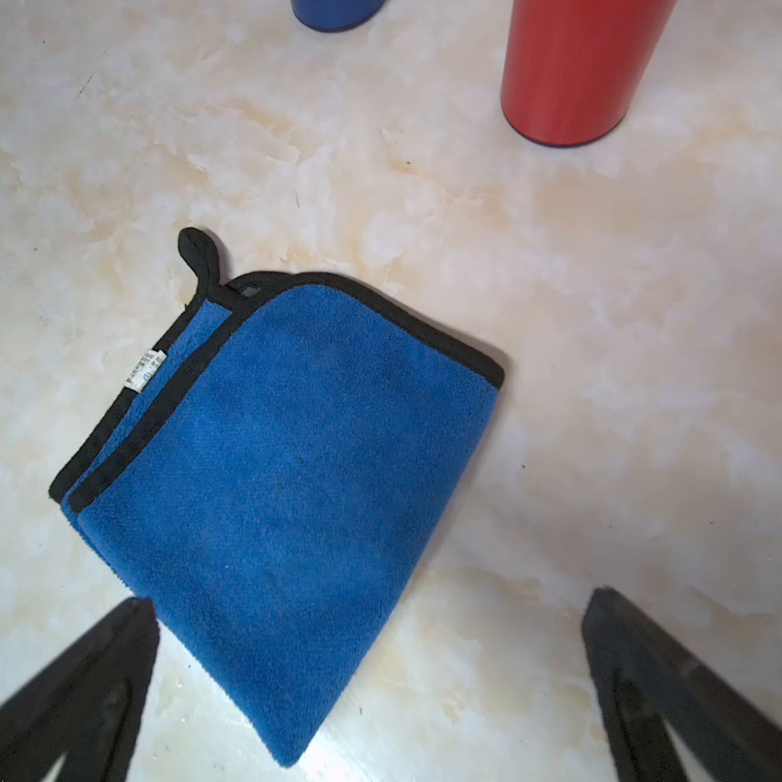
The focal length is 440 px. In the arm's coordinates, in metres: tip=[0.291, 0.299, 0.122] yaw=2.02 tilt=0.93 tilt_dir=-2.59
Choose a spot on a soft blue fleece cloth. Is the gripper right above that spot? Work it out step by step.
Soft blue fleece cloth: at (268, 517)
Where the gripper would land: (402, 616)
Offset right in the picture ≈ -0.059 m
Offset up in the picture ≈ 0.037 m
Picture right, in the arm's axes = (cos(yaw), sin(yaw)) = (cos(2.02), sin(2.02)) = (-0.434, 0.901)
Picture up, in the arm's axes = (-sin(yaw), cos(yaw)) = (-0.901, -0.434)
Move = offset right × picture right + offset up × picture up = -0.059 × (-0.434, 0.901) + 0.037 × (-0.901, -0.434) = (-0.008, -0.069) m
Target = tip + move = (0.291, 0.299) + (-0.008, -0.069) = (0.283, 0.230) m
Length of the move = √((-0.008)² + (-0.069)²) = 0.069 m
Lined up (within 0.02 m)? 0.069 ≥ 0.02, so no
